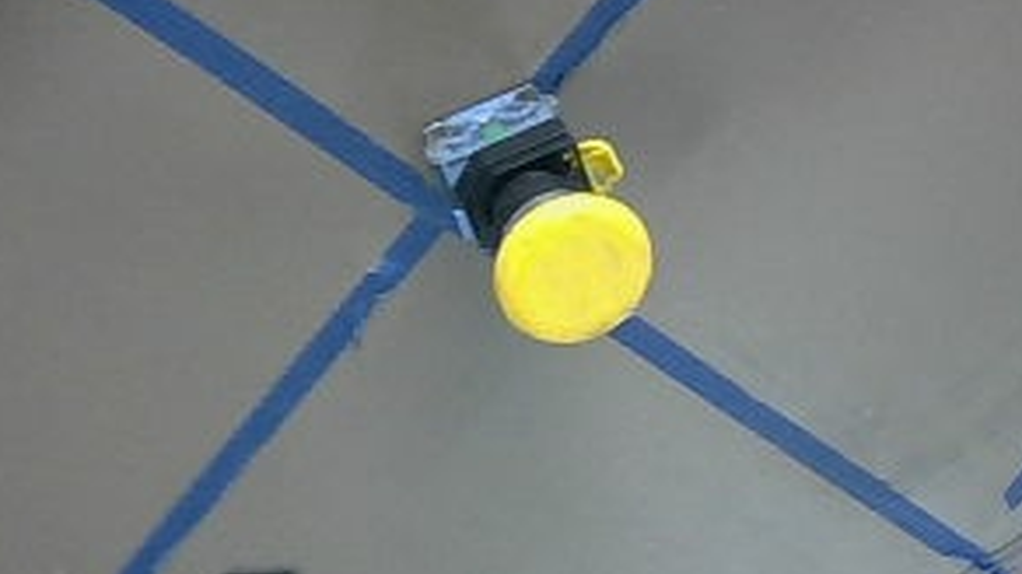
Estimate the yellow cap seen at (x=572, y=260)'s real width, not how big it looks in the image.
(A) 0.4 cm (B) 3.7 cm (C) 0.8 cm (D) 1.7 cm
(B)

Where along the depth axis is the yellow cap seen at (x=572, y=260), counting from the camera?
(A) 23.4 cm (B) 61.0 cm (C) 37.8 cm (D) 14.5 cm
(C)

